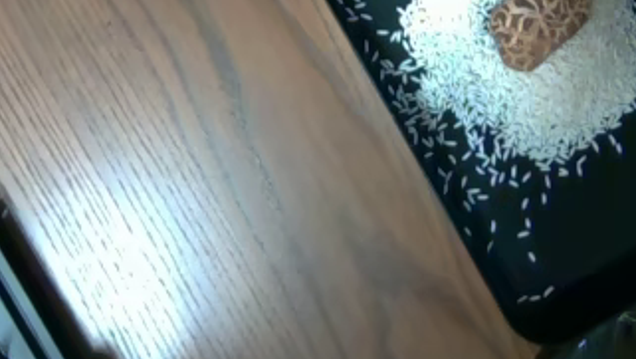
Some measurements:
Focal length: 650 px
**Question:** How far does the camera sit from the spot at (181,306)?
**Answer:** 37.0 cm

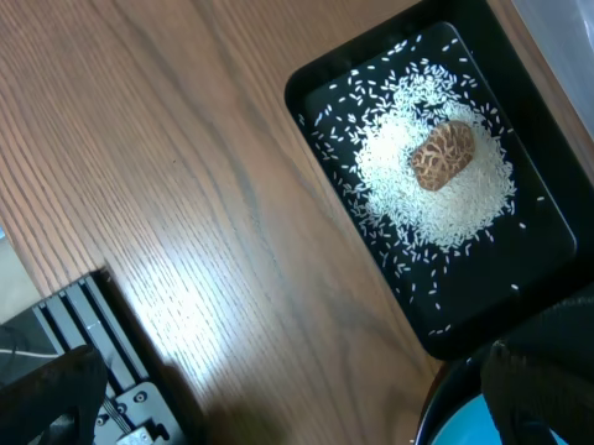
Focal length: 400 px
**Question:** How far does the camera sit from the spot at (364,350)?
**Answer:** 36.5 cm

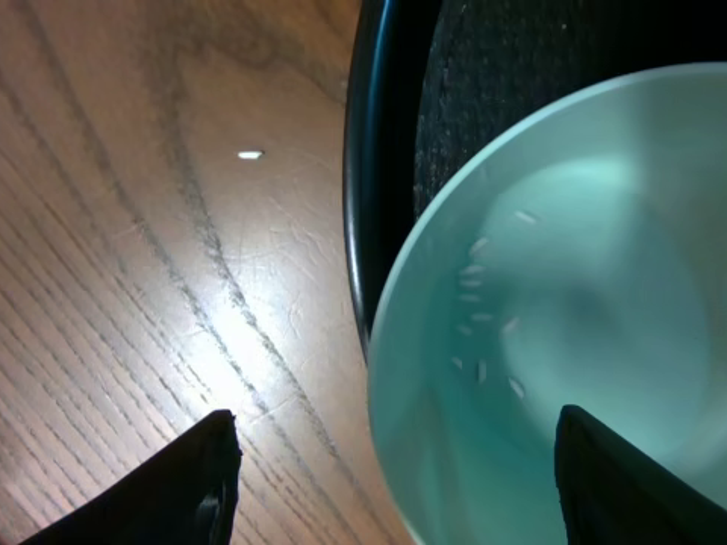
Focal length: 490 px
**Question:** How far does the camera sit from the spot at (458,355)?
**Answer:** 13.7 cm

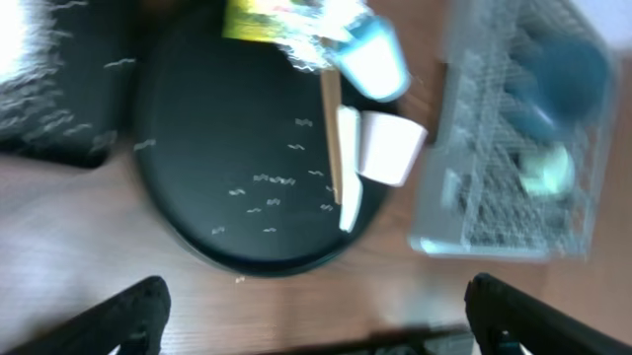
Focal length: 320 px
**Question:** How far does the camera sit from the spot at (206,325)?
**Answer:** 37.5 cm

